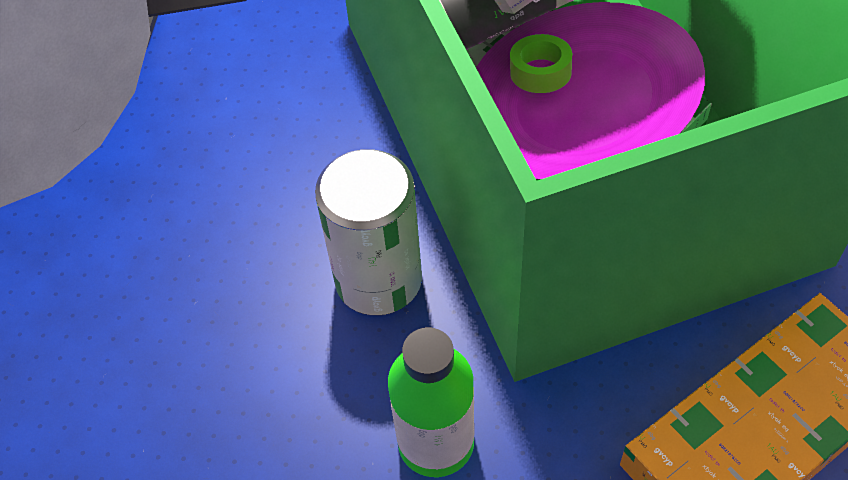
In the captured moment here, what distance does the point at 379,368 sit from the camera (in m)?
0.760

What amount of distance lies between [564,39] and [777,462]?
373 mm

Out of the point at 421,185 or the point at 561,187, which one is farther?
the point at 421,185

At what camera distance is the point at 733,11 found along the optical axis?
79.3 cm

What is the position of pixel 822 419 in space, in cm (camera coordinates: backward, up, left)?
(-68.7, -11.7, -25.9)

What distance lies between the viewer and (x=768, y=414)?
0.691 metres

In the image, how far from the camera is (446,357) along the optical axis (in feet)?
2.010

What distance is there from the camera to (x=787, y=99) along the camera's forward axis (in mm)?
597

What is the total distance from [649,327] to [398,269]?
18.5 centimetres

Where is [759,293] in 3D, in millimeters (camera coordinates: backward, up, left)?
(-780, -39, -247)

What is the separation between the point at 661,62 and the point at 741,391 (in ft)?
0.867

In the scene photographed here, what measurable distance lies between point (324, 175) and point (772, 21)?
333 mm

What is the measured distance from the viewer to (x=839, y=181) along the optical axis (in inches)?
26.77

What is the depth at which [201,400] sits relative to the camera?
0.753 meters

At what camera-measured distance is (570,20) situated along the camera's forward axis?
86.1cm

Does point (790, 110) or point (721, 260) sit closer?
point (790, 110)

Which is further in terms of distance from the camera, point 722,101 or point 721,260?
point 722,101
